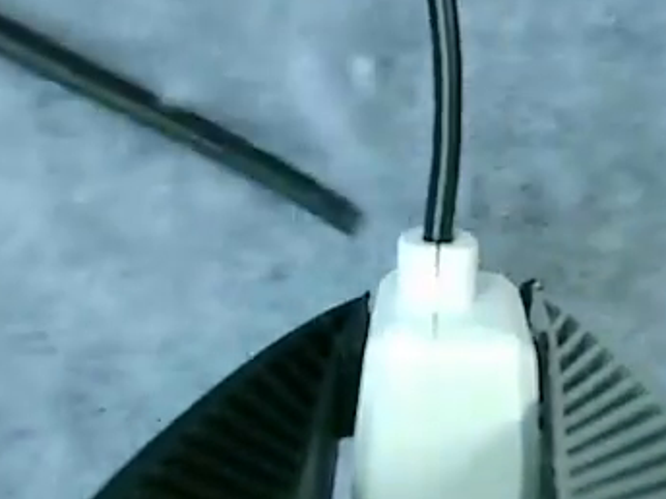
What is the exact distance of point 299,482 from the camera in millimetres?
97

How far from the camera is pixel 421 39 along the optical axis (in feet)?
0.395

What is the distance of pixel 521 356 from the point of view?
0.102 metres

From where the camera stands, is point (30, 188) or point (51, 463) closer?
point (30, 188)

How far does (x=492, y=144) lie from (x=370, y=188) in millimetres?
20

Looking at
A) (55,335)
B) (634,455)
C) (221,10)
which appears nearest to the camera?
(634,455)

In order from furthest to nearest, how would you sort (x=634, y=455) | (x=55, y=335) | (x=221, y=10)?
1. (x=55, y=335)
2. (x=221, y=10)
3. (x=634, y=455)

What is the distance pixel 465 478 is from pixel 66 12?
0.245 ft

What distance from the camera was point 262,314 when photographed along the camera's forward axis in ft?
0.461

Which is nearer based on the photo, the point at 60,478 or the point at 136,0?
the point at 136,0

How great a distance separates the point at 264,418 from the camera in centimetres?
10.5

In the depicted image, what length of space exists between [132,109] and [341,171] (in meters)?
0.030

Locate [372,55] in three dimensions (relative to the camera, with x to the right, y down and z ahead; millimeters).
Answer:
(5, -27, 121)

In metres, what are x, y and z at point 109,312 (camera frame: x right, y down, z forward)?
(-0.033, 0.009, 0.136)

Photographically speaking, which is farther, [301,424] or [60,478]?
[60,478]

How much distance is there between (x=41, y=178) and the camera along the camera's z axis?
0.404ft

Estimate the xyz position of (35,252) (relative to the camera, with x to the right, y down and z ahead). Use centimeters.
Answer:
(-4.1, 0.0, 12.9)

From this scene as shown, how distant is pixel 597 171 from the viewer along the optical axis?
0.136 meters

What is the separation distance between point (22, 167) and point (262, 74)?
3.4 centimetres

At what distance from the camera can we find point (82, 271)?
0.432ft

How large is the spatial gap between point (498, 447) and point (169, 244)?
57 millimetres

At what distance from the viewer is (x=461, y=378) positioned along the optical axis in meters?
0.102
